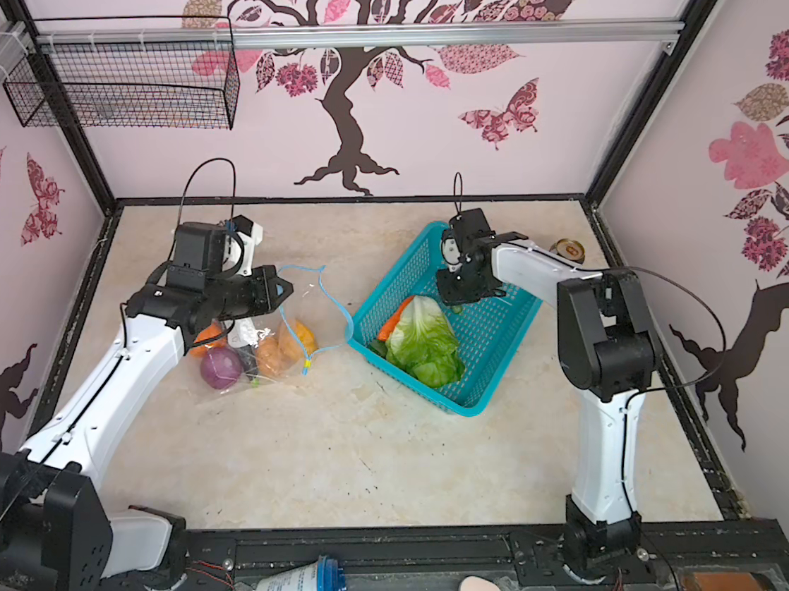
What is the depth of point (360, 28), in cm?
96.1
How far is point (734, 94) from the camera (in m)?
0.833
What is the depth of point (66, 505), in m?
0.397
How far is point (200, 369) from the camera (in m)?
0.920
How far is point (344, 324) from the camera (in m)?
0.865
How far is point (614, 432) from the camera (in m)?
0.603
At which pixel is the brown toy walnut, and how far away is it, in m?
(269, 352), 0.914 m
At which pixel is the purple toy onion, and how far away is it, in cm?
(220, 366), 89.8 cm
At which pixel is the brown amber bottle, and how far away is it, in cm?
(755, 589), 69.9 cm
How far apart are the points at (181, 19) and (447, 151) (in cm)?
63.5
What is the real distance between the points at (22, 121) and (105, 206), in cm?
38.5
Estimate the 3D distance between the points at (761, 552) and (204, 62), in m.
1.210
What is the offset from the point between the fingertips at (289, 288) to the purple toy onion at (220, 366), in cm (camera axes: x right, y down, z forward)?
-12.8, 14.4, 8.0
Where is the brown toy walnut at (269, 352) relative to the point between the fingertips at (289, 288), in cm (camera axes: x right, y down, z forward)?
-4.4, 12.3, 9.5
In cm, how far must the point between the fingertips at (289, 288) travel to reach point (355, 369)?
23.9
